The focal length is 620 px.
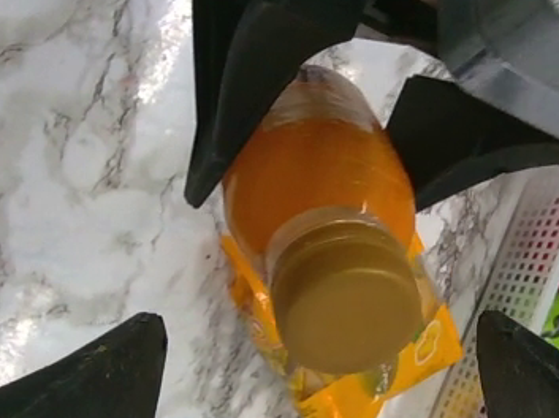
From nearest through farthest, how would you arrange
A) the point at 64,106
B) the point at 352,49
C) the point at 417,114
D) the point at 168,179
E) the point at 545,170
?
the point at 417,114 → the point at 64,106 → the point at 168,179 → the point at 352,49 → the point at 545,170

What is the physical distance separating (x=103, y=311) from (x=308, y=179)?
28.4cm

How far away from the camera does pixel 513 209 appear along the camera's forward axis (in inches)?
22.74

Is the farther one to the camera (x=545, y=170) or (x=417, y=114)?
(x=545, y=170)

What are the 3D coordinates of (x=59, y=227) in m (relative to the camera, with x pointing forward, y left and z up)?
(0.408, 0.138, -0.012)

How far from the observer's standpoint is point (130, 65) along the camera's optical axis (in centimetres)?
42.0

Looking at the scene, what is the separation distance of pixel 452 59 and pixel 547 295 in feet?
1.34

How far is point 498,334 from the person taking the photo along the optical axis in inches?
4.79

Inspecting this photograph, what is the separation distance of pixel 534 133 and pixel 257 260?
0.300 ft

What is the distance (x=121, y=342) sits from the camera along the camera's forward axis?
126 millimetres

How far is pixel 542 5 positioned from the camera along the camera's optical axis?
0.283 ft

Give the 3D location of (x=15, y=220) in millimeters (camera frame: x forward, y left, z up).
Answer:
(398, 161, -8)

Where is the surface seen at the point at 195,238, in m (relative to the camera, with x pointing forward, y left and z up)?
(0.447, 0.058, -0.021)

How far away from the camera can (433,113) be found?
230 millimetres

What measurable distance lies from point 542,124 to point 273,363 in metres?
0.36

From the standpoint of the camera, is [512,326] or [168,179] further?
[168,179]

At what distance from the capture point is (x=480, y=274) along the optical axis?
0.57 metres

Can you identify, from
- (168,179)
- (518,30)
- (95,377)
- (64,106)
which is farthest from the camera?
(168,179)

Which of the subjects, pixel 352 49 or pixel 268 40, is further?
pixel 352 49

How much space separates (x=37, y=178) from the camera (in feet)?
1.32

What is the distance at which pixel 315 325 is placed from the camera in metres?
0.16

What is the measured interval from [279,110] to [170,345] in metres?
0.28

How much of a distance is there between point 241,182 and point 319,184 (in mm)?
28
